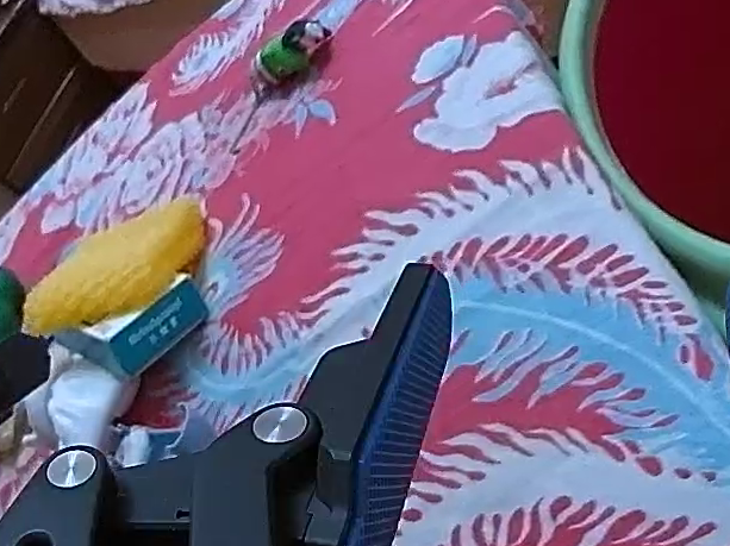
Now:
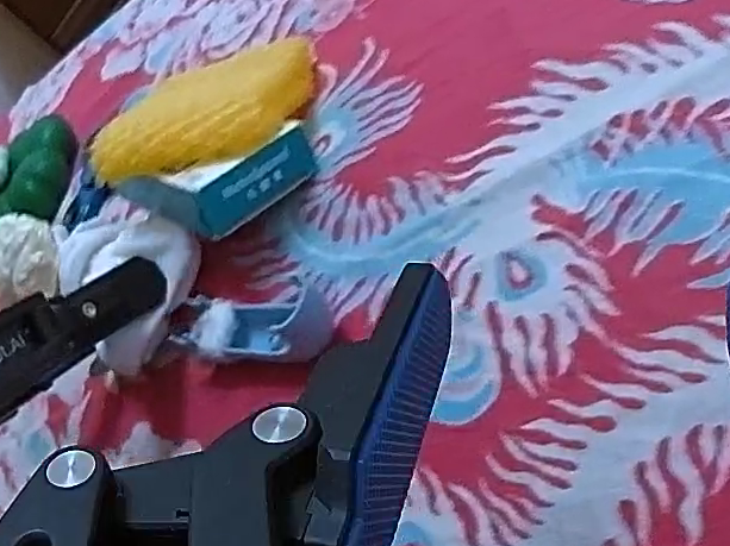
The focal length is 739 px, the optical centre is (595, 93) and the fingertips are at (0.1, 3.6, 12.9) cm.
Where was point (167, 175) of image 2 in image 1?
[85, 327]
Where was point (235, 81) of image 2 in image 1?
[136, 241]
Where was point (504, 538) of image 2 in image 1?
out of view
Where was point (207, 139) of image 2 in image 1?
[111, 296]
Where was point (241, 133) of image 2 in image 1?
[136, 290]
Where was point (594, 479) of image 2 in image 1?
out of view
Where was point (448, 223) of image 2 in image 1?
[302, 355]
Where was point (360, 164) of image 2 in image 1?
[239, 307]
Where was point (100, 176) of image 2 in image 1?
[35, 329]
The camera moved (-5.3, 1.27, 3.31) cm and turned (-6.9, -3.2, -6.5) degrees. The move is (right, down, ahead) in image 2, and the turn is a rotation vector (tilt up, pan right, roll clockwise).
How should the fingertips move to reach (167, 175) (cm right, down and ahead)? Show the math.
Match in image 1: (85, 327)
Lens distortion: too large to triangulate
Estimated depth: about 22.1 cm
Right of the camera: about -14.7 cm
Down from the camera: about 2.8 cm
Offset = (right, down, depth) - fingertips = (-14.7, 2.8, 22.1) - (0.1, 3.6, 12.9) = (-14.8, -0.8, 9.2) cm
Between the fingers? no
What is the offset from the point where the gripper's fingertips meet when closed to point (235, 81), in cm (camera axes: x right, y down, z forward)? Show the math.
Match in image 1: (136, 241)
Lens distortion: too large to triangulate
Estimated depth: about 24.3 cm
Right of the camera: about -13.0 cm
Down from the camera: about -0.4 cm
Offset = (right, down, depth) - fingertips = (-13.0, -0.4, 24.3) - (0.1, 3.6, 12.9) = (-13.1, -4.0, 11.4) cm
Between the fingers? no
